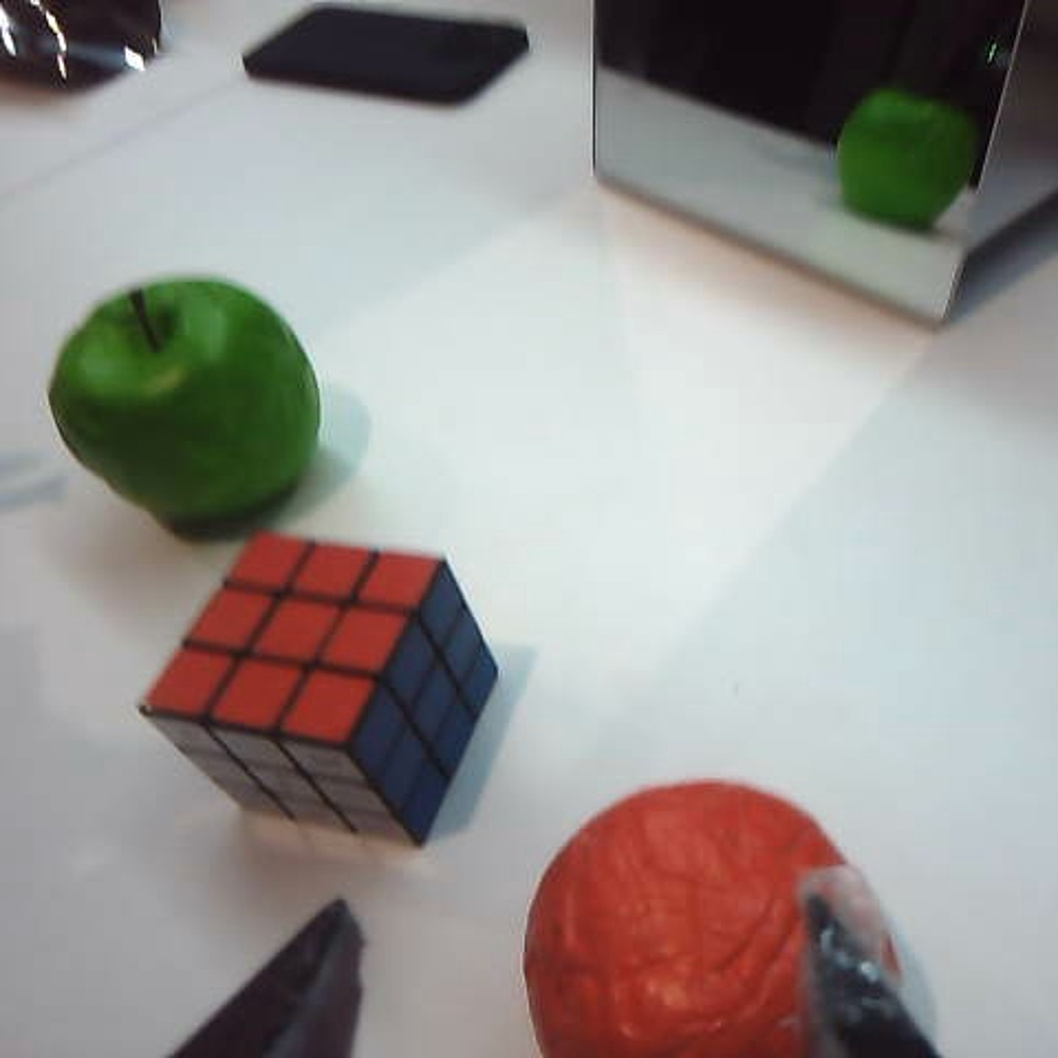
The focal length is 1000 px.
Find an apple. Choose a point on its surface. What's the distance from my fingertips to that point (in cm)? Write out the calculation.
Where the fingertips would meet: at (587, 916), depth: about 9.6 cm
Apple: at (186, 395), depth: about 30.8 cm
Forward = object depth - fingertip depth = 30.8 - 9.6 = 21.2 cm
Right of the fingertips: about -14.2 cm
Down from the fingertips: about -7.7 cm
Total distance = sqrt(forward^2 + right^2 + down^2) = sqrt(21.2^2 + (-14.2)^2 + (-7.7)^2) = 26.7 cm
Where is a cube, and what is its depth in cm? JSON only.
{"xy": [327, 684], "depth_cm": 23.6}
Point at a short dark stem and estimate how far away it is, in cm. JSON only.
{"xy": [135, 296], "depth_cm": 32.1}
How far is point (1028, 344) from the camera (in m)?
0.370
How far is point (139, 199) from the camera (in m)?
0.518
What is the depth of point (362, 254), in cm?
46.1
